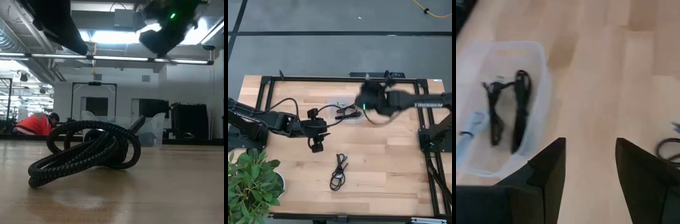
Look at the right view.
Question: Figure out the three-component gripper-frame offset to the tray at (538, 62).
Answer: Left: 3.0in, then up: 0.6in, then forward: 12.2in.

